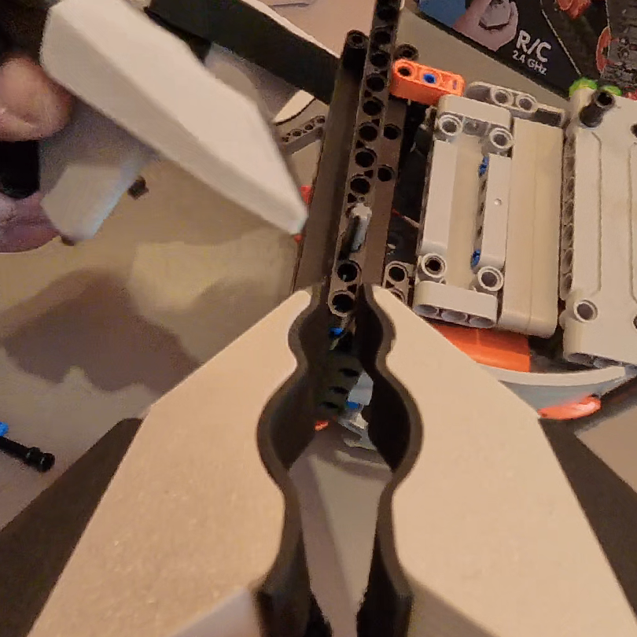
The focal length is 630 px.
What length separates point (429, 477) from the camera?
8.3cm

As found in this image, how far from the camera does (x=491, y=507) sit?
7.8 cm

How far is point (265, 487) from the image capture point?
0.08 m

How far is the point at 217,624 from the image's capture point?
6.5 cm

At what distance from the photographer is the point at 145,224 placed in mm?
314

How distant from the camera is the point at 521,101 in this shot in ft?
0.66

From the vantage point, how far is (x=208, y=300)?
0.28 metres
